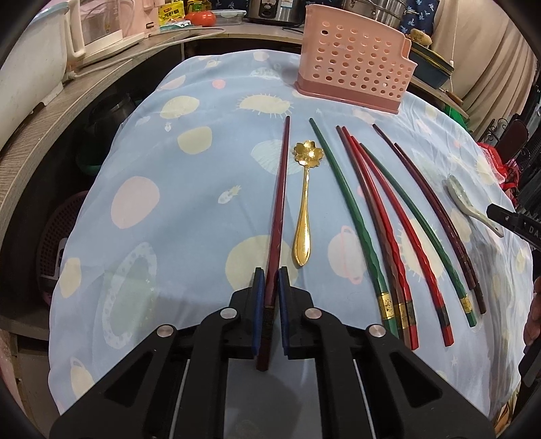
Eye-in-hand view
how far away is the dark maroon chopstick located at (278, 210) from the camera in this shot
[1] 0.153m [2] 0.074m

1

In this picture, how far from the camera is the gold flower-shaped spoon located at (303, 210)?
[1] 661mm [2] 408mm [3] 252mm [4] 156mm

4

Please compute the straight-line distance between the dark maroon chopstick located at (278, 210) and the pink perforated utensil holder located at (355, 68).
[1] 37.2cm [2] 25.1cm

2

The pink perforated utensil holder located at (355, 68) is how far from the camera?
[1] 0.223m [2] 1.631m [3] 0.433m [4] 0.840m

1

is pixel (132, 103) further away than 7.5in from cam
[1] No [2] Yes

2

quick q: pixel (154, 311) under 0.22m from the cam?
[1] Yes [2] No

1

